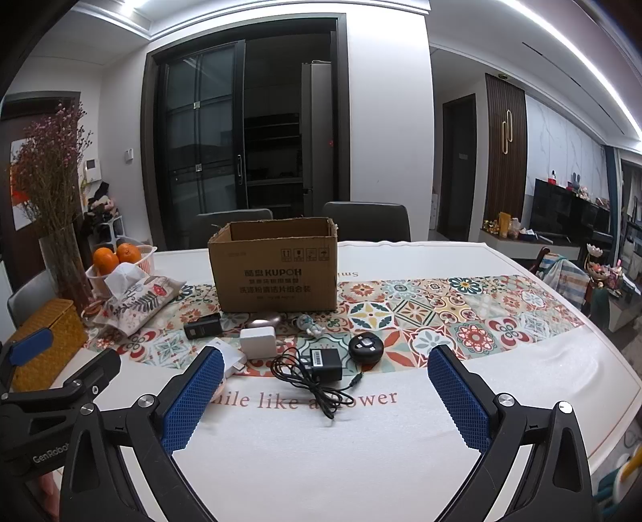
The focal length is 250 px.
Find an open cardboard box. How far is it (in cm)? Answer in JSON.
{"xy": [277, 273], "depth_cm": 42.8}
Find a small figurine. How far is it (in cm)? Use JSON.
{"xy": [311, 325], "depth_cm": 40.5}
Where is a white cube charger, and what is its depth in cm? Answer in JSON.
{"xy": [258, 342], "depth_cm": 34.5}
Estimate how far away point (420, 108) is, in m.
1.297
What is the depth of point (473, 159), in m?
2.452
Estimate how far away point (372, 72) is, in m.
1.185
